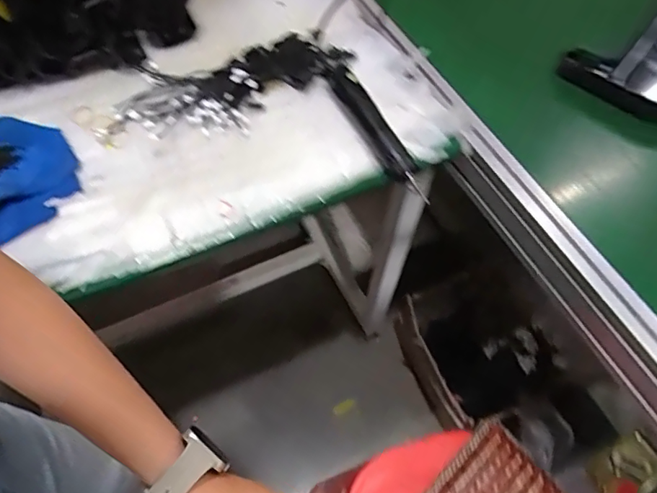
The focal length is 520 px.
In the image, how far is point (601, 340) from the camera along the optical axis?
0.62 m

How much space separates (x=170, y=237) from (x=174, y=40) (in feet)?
1.05

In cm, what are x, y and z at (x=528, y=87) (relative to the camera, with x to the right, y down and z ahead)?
(33.5, -26.6, 85.9)

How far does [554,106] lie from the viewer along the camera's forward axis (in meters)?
0.84

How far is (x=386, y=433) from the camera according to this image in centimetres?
127.4

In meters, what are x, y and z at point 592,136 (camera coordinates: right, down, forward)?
(0.428, -0.178, 0.829)

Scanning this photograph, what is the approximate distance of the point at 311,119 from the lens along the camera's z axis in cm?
70.9

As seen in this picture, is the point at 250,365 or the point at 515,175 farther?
the point at 250,365

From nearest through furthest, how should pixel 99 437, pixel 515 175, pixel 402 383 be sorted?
pixel 99 437, pixel 515 175, pixel 402 383

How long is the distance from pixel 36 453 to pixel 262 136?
0.44m

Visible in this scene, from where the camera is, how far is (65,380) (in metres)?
0.37

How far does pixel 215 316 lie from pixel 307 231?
342mm

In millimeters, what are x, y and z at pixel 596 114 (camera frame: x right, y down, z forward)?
(409, -201, 779)

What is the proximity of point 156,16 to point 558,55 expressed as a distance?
57.3 centimetres

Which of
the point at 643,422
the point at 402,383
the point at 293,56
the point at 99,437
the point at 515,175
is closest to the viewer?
the point at 99,437

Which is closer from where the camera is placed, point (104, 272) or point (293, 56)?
point (104, 272)

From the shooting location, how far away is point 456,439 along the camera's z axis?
30.74 inches

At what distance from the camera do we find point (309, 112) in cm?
71.5

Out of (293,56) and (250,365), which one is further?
(250,365)

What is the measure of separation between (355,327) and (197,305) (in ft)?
1.39

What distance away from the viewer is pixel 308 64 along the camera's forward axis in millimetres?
744

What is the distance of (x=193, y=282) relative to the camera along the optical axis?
1365 mm

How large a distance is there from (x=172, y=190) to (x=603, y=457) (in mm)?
952
